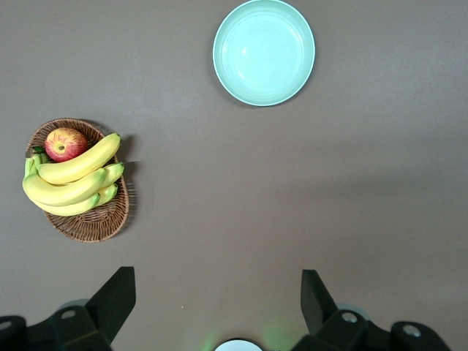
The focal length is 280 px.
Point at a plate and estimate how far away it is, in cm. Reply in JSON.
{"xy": [263, 51], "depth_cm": 56.9}
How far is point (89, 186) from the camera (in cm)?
55.1
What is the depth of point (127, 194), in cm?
61.4
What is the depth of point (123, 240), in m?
0.674
